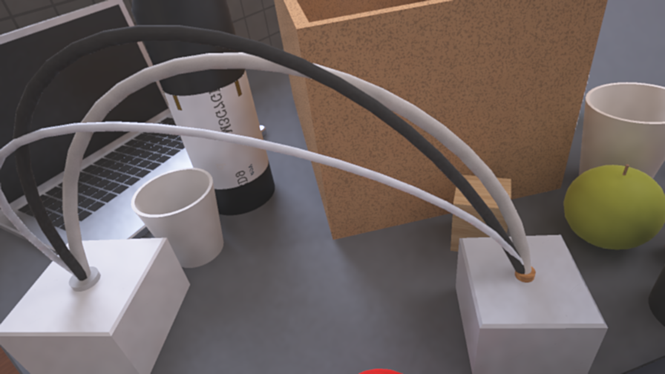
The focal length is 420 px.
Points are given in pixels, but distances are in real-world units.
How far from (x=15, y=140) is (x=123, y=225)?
26.8cm

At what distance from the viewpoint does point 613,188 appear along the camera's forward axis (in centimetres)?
35.2

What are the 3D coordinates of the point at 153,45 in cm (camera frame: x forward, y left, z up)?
(38.5, 16.5, 13.0)

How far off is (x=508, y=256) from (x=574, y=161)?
28.2 centimetres

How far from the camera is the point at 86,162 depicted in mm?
622

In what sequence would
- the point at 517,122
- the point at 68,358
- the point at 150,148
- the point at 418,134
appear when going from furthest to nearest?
the point at 150,148, the point at 517,122, the point at 68,358, the point at 418,134

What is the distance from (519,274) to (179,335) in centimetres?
28.8

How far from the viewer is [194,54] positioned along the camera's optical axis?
0.385m

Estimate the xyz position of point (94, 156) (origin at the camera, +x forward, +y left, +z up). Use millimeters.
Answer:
(631, 360, 46)

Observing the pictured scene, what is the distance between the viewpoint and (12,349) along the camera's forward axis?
1.055 ft

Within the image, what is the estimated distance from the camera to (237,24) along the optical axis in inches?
33.79

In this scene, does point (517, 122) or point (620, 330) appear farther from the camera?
point (517, 122)

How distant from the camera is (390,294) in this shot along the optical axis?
0.378 metres

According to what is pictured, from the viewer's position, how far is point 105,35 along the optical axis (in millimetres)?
206

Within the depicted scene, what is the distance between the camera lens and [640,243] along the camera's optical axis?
14.04 inches

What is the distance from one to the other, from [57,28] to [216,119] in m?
0.331

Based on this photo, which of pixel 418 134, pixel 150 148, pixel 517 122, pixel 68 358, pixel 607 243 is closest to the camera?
pixel 418 134

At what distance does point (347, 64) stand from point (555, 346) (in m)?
0.253

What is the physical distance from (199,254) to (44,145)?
323 millimetres

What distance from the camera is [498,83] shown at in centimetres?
37.3

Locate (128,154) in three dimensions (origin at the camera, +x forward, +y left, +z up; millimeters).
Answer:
(630, 308, 49)

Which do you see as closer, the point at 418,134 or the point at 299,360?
the point at 418,134

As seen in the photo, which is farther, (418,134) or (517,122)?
(517,122)
